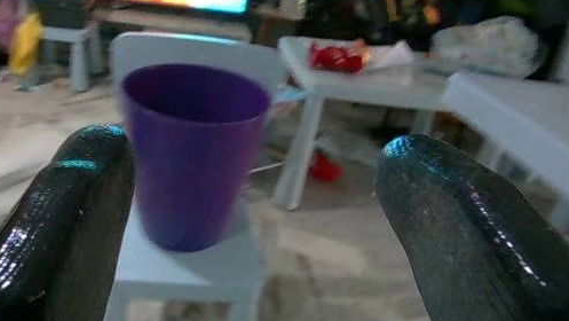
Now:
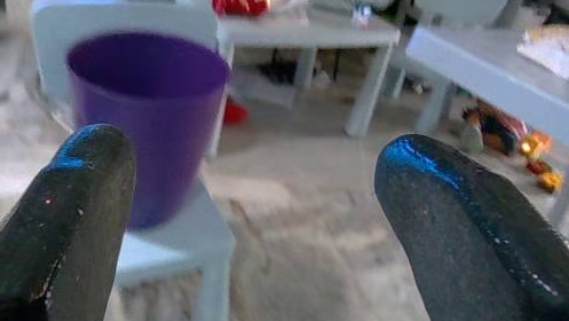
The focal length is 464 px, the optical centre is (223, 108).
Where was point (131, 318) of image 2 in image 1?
out of view
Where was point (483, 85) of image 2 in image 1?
[509, 136]
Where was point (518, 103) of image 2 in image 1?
[541, 158]
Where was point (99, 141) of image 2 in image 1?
on the gripper
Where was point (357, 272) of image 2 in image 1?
out of view
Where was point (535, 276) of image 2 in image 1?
on the gripper
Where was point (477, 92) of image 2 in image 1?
[503, 144]
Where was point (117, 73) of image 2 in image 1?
[180, 102]
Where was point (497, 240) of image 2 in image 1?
on the gripper
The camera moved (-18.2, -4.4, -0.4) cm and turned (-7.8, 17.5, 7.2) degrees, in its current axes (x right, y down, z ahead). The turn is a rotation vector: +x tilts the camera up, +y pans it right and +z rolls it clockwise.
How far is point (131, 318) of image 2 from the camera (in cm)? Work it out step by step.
Match in image 1: out of view, so can't triangulate
Estimated depth ≈ 100.4 cm
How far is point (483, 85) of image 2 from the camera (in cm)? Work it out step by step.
Match in image 1: (509, 136)
Lens distortion: small
Without the rotation = (509, 136) rotated by (7.8, -17.5, -7.2) degrees = (338, 49)
Shift in x = 338 - 483 = -145 px
Pixels from centre = 338 - 223 = 115 px
Depth = (focal length · move right - pixels from centre · move ahead) / shift = (464 · (-18.2) - 115 · (-0.4)) / (-145) = (-8444.8 - (-46)) / (-145) = -8398.8 / (-145) = 57.9 cm
